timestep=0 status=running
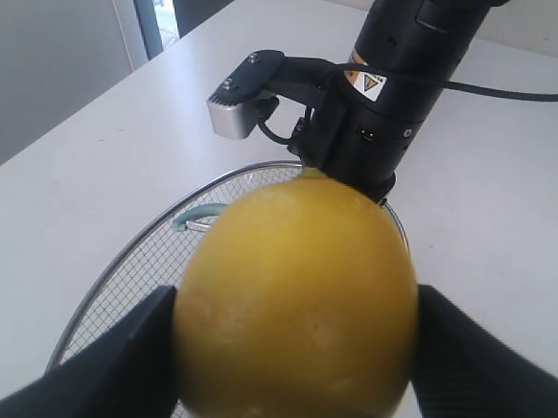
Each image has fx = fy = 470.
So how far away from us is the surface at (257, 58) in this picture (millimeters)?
337 mm or so.
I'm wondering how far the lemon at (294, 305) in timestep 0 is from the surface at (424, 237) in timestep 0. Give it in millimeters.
It's about 397 mm.
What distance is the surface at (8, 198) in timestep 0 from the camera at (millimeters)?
It's roughly 500 mm from the lens.
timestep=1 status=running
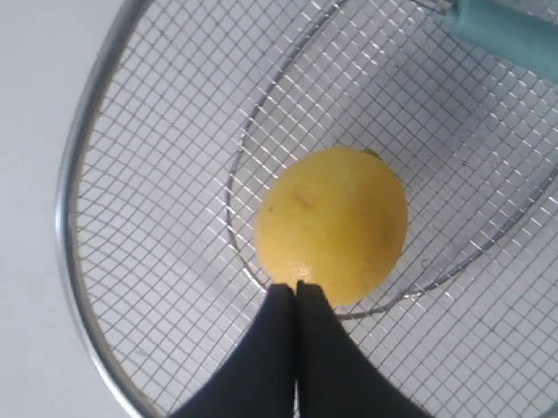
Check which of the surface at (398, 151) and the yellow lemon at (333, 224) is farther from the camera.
The more distant is the surface at (398, 151).
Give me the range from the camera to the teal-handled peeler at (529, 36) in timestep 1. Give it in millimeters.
Roughly 180 mm from the viewpoint.
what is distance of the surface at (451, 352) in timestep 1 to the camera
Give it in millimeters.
That's 231 mm.
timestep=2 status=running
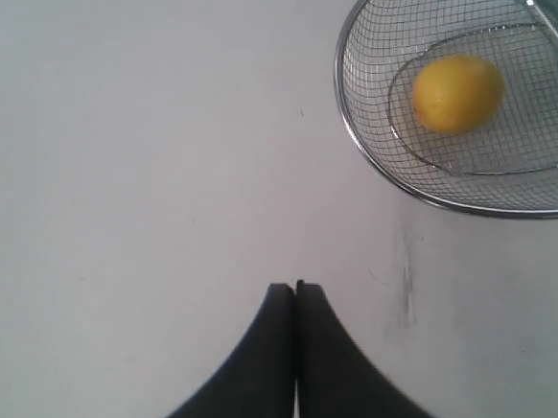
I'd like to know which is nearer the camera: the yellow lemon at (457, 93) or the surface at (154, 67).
That would be the yellow lemon at (457, 93).
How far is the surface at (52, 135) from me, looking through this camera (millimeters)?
Around 377 mm.
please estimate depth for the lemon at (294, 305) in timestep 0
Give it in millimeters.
About 88 mm.
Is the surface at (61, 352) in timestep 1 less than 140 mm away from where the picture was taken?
No.
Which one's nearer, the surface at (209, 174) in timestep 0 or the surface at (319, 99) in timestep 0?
The surface at (319, 99) in timestep 0 is nearer.
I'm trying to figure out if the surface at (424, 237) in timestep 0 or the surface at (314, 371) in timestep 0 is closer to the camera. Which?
That would be the surface at (314, 371) in timestep 0.
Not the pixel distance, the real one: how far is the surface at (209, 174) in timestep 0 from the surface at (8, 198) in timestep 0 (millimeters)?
About 207 mm, straight-line.
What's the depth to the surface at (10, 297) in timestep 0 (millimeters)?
I'd estimate 423 mm.
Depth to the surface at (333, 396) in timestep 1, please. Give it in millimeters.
71 mm or so.
